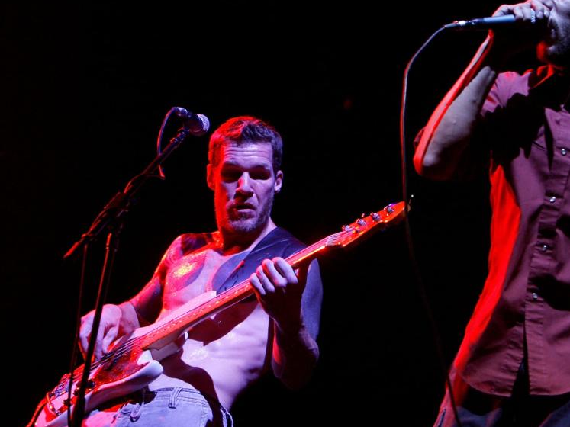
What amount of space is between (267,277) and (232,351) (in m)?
0.52

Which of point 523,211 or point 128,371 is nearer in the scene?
point 523,211

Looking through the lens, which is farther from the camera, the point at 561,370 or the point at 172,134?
the point at 172,134

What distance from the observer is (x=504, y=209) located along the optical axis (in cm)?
207

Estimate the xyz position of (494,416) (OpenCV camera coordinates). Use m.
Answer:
(0.55, 0.54, 1.83)

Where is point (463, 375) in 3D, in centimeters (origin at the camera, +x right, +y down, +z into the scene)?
(49, 45, 192)

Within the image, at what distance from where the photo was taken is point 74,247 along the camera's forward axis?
251 centimetres

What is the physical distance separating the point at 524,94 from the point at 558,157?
296 millimetres

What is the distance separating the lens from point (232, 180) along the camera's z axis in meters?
3.78

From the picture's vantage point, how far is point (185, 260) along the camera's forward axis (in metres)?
3.74

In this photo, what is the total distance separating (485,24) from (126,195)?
1354mm

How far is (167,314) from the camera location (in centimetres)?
332

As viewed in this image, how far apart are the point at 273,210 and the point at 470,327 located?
2525 millimetres

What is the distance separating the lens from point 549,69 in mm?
2187

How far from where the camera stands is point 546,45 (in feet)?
6.98

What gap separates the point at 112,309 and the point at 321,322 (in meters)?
1.23

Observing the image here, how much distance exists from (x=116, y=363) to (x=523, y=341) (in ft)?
6.40

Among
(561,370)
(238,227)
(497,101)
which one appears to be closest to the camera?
(561,370)

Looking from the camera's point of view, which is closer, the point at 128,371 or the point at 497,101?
the point at 497,101

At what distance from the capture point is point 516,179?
2.03m

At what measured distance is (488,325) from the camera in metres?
1.90

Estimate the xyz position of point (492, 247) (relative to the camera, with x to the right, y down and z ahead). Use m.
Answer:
(0.63, 0.10, 2.11)

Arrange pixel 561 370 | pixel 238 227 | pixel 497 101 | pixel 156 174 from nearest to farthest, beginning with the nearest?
pixel 561 370, pixel 497 101, pixel 156 174, pixel 238 227
